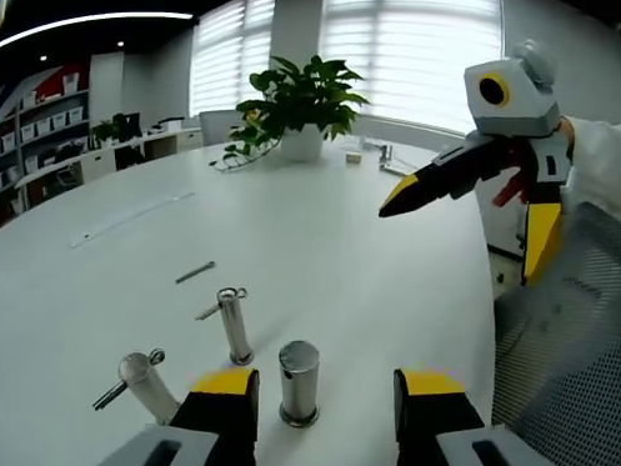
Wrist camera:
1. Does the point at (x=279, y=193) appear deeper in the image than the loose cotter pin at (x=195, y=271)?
Yes.
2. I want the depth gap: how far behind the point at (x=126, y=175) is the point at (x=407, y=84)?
120.6 centimetres.
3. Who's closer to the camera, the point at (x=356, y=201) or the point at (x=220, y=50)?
The point at (x=356, y=201).
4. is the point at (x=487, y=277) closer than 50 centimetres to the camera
Yes.
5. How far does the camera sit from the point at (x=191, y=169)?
74.6 centimetres.
